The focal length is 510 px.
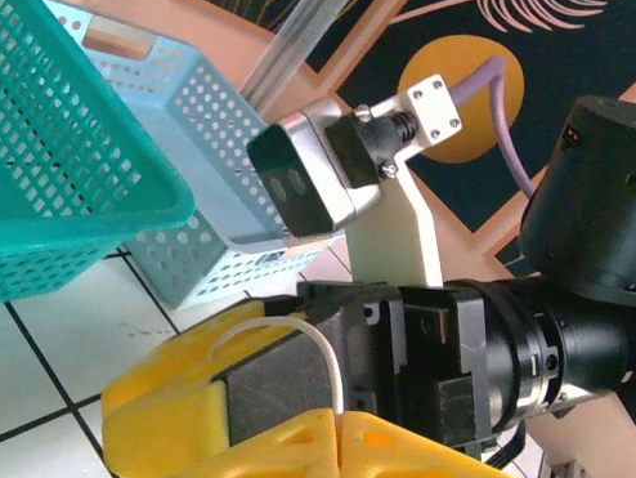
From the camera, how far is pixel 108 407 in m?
0.156

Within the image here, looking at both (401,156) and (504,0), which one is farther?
(504,0)

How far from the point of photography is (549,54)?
0.657 metres

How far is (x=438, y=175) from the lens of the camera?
0.740 metres

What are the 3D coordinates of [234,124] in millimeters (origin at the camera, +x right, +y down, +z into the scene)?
(-93, -128, 575)

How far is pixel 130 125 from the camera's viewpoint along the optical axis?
326mm

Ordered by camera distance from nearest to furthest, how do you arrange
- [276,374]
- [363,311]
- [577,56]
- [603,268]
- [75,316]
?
[276,374] → [363,311] → [603,268] → [75,316] → [577,56]

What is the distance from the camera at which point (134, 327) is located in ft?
1.154

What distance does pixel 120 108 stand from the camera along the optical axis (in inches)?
13.06

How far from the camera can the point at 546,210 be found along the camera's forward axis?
18.3cm

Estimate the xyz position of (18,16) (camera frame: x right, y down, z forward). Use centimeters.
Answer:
(-21.0, -15.6, 36.1)

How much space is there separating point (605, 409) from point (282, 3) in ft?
2.366

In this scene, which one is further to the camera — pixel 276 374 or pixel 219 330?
pixel 219 330

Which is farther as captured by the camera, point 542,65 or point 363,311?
point 542,65

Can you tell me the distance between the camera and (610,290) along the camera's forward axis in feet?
0.563

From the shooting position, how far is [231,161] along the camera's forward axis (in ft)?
1.900

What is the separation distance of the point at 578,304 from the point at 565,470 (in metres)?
0.593

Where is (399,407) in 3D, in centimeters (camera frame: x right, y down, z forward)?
(2.4, 5.0, 14.8)

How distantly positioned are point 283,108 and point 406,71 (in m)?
0.215

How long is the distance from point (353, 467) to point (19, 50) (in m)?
0.392

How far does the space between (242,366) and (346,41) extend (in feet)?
2.458

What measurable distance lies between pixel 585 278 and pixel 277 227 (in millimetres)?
410

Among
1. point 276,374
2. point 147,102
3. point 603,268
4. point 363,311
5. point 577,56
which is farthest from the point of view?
point 577,56
